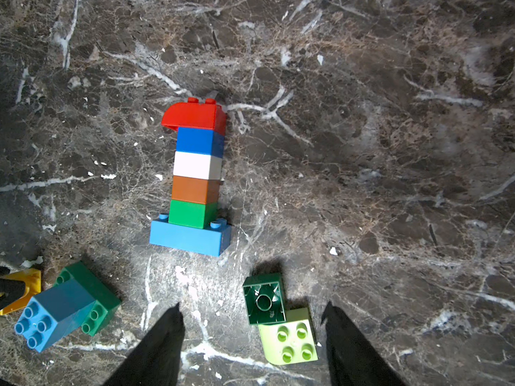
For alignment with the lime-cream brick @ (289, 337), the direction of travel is right.
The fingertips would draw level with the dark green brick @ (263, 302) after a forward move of 75mm.
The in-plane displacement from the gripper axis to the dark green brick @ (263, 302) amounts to 10mm to the right and 87mm down.
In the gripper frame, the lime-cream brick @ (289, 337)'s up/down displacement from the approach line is 108mm down.
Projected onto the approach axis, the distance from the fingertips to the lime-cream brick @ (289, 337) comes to 59mm.
